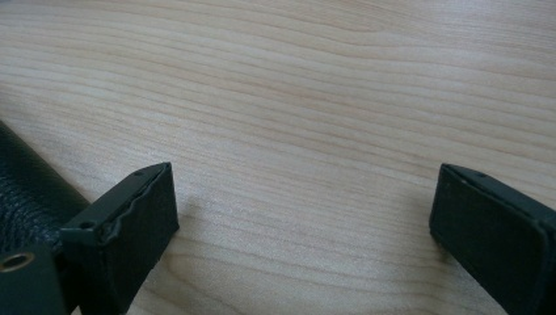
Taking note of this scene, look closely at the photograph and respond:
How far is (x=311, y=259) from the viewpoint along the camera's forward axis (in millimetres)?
91

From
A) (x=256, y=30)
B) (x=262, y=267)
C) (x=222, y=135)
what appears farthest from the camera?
(x=256, y=30)

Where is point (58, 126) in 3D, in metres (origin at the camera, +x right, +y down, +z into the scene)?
(-0.090, -0.012, 0.116)

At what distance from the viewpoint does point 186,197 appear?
0.101 m

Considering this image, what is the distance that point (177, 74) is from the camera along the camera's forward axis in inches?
5.07

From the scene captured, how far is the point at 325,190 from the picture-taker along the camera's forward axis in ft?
0.335

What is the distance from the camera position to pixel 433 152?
0.109 metres

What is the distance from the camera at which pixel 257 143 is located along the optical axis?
111mm

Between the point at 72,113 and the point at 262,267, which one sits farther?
the point at 72,113

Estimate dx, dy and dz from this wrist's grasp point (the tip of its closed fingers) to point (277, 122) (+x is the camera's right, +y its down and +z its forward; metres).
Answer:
(-0.009, -0.021, 0.003)

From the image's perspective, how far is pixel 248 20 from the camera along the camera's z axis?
146 millimetres

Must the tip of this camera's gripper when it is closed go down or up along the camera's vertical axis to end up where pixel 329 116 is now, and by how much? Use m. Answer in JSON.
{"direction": "up", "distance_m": 0.023}

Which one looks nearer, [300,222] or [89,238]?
[89,238]

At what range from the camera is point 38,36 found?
0.465ft

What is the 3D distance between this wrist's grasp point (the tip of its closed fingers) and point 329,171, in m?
0.013

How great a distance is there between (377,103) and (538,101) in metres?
0.068

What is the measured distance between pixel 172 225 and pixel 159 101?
0.057m

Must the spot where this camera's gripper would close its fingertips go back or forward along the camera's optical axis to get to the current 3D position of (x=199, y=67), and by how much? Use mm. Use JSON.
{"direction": "forward", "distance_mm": 18}

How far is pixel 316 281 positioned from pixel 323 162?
0.042 m

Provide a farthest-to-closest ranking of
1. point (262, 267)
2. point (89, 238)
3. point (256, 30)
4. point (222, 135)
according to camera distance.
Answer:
point (256, 30) > point (222, 135) > point (262, 267) > point (89, 238)

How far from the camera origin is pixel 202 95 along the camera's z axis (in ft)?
0.403

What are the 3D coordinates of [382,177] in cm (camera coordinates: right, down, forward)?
(3.8, 0.8, 10.4)

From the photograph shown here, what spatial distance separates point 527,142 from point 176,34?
16.1 cm

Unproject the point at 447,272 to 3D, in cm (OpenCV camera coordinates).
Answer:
(5.3, 3.6, 8.9)

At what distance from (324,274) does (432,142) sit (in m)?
0.066

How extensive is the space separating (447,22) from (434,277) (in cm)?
12.5

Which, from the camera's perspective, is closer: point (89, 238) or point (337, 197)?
point (89, 238)
